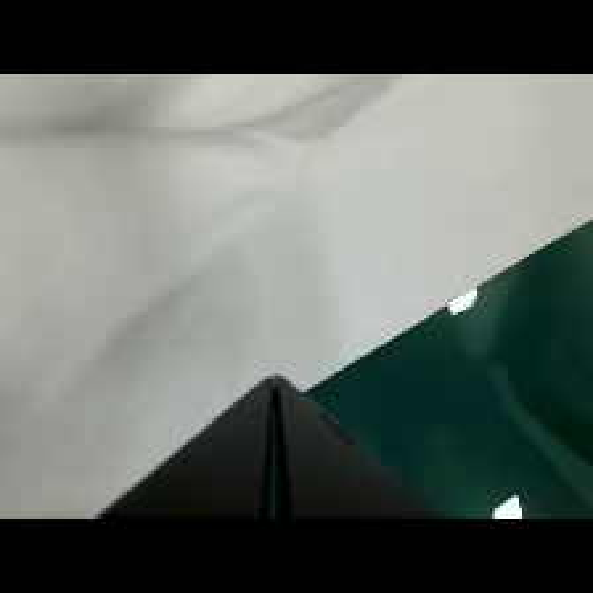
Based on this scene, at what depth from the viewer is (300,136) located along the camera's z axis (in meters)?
0.273

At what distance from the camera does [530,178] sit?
0.333 metres

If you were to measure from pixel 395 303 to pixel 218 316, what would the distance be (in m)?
0.088

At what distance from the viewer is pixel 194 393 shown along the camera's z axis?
255 mm

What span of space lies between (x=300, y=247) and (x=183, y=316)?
59 mm

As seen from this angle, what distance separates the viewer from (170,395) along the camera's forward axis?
251mm

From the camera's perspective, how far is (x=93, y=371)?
238 mm

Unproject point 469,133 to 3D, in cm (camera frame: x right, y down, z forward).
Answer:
(9.5, -8.5, 31.3)

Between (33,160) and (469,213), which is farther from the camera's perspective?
(469,213)

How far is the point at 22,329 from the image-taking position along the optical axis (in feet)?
0.744

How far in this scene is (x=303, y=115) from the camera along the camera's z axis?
27.2cm

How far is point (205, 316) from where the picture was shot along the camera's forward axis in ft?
0.840

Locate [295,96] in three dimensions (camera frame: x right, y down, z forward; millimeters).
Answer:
(8, -89, 270)

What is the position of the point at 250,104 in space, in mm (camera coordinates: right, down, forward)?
(-11, -83, 261)

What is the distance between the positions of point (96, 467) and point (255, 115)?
154 mm

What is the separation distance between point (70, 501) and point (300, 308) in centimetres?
11.9

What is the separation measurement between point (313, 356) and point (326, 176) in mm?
79

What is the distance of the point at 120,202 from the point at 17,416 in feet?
0.285

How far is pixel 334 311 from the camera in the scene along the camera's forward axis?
28.2 centimetres
